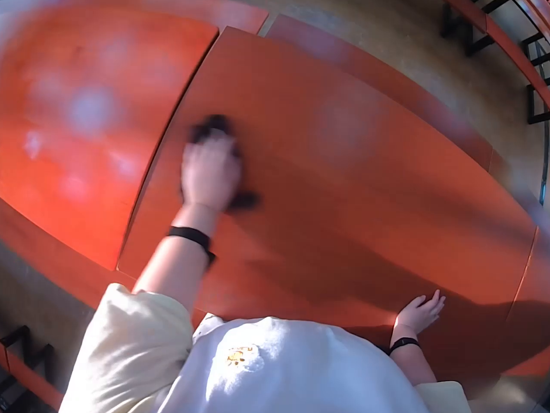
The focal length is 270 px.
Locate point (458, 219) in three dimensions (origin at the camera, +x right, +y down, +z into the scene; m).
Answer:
(0.451, 0.030, 0.538)

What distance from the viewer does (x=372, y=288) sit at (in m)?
0.538

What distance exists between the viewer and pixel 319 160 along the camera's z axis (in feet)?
1.746

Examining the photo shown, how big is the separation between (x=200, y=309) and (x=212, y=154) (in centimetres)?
34.3

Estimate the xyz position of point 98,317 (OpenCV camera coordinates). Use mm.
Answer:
(-193, 121, 225)

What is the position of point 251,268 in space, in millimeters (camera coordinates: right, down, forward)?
(-50, 129, 542)

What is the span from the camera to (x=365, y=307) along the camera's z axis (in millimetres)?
543

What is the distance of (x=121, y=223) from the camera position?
57.8 cm

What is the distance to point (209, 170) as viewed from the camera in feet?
1.511

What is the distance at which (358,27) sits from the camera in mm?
1312

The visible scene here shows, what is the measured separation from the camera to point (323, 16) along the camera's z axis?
1.282 meters

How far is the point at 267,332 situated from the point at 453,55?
1995mm

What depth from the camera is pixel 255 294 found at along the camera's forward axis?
1.790ft

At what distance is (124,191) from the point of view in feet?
2.175

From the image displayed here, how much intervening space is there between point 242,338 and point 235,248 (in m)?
0.298

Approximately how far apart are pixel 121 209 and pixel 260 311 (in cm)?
43.8
